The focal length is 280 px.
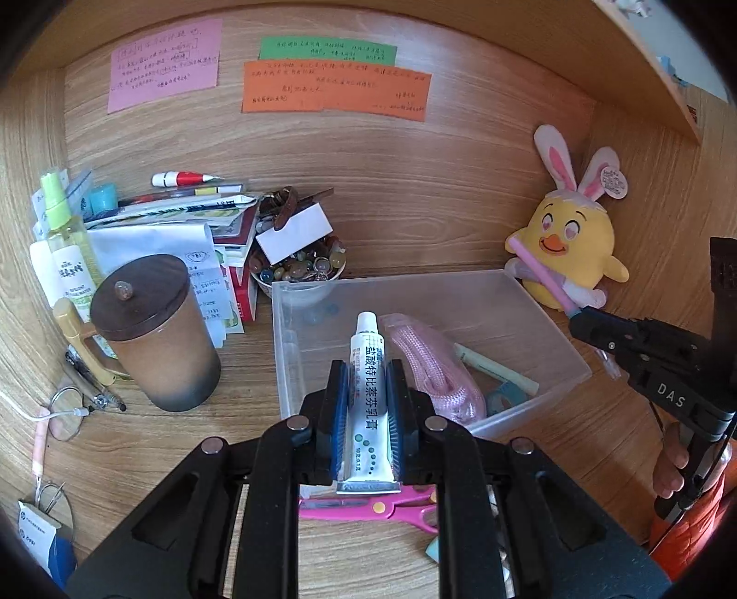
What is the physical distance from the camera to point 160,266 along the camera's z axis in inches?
6.89

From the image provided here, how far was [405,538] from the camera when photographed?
15.2 cm

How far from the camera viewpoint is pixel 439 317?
12.82 inches

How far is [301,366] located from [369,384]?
0.571ft

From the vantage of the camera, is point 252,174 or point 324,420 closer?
point 324,420

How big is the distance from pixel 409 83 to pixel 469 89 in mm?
82

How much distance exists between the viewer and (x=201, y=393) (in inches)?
8.17

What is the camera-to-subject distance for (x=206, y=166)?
260 mm

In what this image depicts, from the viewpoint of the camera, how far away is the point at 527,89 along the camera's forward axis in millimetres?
268

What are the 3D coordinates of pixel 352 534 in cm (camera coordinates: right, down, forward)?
(-1.2, 17.0, 15.2)

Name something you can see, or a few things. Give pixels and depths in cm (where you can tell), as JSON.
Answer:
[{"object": "small green stick", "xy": [498, 369], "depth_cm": 26.5}, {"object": "brown lidded mug", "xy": [157, 332], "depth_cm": 14.7}, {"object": "pink cord", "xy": [438, 369]}, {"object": "clear plastic box", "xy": [295, 364]}, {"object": "white ointment tube", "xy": [367, 369], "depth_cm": 11.1}, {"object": "yellow plush chick", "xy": [571, 249], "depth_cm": 30.8}]

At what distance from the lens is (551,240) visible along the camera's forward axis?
1.095 feet

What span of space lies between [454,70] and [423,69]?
0.138 feet

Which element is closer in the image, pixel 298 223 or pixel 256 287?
pixel 298 223

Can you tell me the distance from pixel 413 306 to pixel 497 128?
27.3cm

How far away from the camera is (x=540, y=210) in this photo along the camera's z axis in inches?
14.24

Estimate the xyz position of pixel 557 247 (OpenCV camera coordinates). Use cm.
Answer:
(26.1, -7.1, 32.5)

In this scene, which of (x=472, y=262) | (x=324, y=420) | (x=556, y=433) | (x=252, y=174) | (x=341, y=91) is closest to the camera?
(x=324, y=420)
